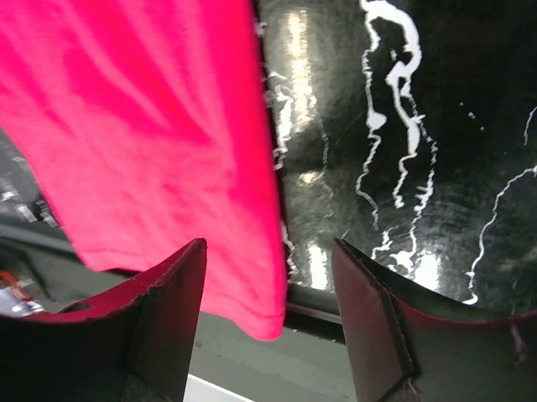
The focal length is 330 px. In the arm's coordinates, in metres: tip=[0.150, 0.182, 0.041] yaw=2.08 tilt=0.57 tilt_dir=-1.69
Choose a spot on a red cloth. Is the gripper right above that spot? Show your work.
Red cloth: at (132, 108)
Going straight down, the gripper lands at: (295, 214)
Error right in the picture ~ -0.090 m
Error up in the picture ~ 0.049 m
Picture right, in the arm's axes = (cos(yaw), sin(yaw)) = (cos(2.08), sin(2.08)) = (-0.487, 0.873)
Picture up, in the arm's axes = (-sin(yaw), cos(yaw)) = (-0.873, -0.487)
Move = error right * picture right + error up * picture up = -0.090 * (-0.487, 0.873) + 0.049 * (-0.873, -0.487) = (0.001, -0.102) m
Goal = tip + move = (0.150, 0.182) + (0.001, -0.102) = (0.151, 0.080) m
Length of the move = sqrt(0.001**2 + (-0.102)**2) = 0.102 m
Lined up (within 0.02 m)? 0.102 >= 0.02, so no
